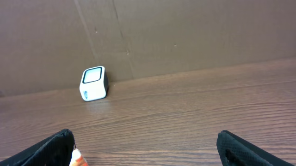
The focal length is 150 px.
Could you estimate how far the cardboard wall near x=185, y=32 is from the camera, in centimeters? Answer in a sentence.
The distance from the camera to the cardboard wall near x=185, y=32 is 55.2 centimeters.
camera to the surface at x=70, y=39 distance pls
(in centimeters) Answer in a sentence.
Seen from the camera, the surface at x=70, y=39 lies at a depth of 61.8 centimeters.
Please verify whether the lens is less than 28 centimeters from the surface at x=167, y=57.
No
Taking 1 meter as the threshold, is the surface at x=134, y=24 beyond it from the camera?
No
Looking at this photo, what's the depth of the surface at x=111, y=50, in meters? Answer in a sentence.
The camera sees the surface at x=111, y=50 at a depth of 0.618 meters.
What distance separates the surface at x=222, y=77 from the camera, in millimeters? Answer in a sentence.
The range from the camera to the surface at x=222, y=77 is 515 millimeters.
